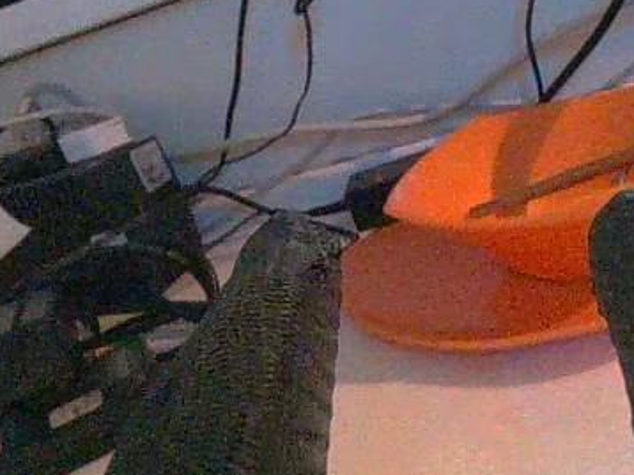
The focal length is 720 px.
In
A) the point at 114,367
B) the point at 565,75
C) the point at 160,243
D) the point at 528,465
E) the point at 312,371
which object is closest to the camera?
the point at 312,371

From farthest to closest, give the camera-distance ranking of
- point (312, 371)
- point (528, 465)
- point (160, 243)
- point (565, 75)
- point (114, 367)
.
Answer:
point (160, 243) > point (565, 75) > point (114, 367) > point (528, 465) > point (312, 371)

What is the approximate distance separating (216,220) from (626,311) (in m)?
0.51

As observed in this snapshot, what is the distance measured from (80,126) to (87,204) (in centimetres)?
12.5

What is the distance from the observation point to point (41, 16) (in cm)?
58.2

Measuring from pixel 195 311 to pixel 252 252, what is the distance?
14.04 inches

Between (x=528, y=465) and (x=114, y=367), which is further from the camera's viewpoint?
(x=114, y=367)

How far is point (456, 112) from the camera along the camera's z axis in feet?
1.70

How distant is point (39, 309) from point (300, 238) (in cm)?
29.0

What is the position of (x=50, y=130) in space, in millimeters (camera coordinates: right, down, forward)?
(-218, -90, 619)

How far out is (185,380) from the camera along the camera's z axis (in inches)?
2.75

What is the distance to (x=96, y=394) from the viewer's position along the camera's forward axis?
1.180 ft

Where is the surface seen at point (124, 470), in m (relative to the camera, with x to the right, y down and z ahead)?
(-0.016, 0.020, 0.065)

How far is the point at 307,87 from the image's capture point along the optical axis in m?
0.55

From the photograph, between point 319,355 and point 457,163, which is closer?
point 319,355

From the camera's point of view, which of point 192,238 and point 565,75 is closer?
point 565,75

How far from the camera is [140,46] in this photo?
0.58 m

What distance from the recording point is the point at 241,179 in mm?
589

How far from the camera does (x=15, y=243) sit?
506 millimetres

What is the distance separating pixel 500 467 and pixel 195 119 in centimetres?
41.9

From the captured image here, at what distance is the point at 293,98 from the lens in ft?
1.82

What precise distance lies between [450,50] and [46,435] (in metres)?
0.35

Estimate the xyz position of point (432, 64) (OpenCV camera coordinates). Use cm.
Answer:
(8.5, -12.6, 51.1)
